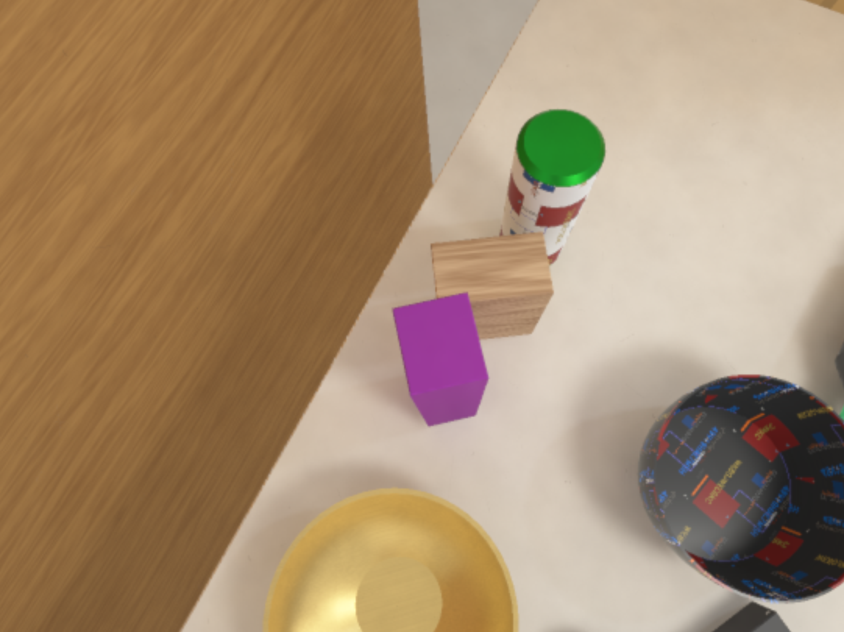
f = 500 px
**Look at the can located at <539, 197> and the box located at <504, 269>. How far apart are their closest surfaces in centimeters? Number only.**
1.1

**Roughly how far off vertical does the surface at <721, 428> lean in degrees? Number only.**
90

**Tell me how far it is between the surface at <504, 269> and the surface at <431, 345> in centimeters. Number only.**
10.1

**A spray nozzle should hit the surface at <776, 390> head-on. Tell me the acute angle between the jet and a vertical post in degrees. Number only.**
85

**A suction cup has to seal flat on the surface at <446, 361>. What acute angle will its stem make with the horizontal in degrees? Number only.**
90

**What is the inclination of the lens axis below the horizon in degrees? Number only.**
72

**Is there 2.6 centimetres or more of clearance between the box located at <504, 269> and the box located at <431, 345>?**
no

